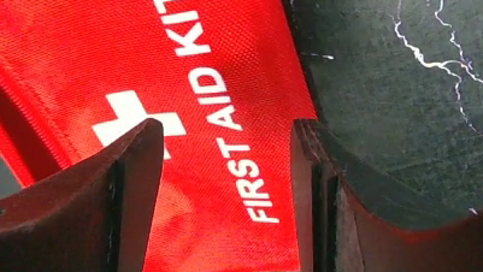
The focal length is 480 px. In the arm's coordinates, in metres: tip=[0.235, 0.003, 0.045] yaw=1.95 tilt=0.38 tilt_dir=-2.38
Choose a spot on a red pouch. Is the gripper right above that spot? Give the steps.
Red pouch: pixel (88, 5)
Spot straight below the gripper: (235, 93)
Error right in the picture ~ -0.048 m
Error up in the picture ~ 0.031 m
Picture right, in the arm's axes = (cos(yaw), sin(yaw)) = (cos(1.95), sin(1.95)) = (-0.370, 0.929)
Picture up, in the arm's axes = (-sin(yaw), cos(yaw)) = (-0.929, -0.370)
Move = error right * picture right + error up * picture up = -0.048 * (-0.370, 0.929) + 0.031 * (-0.929, -0.370) = (-0.011, -0.056) m
New position = tip + move = (0.235, 0.003) + (-0.011, -0.056) = (0.224, -0.053) m
Length of the move = sqrt((-0.011)**2 + (-0.056)**2) = 0.057 m
Lined up (within 0.02 m)? 0.057 >= 0.02, so no
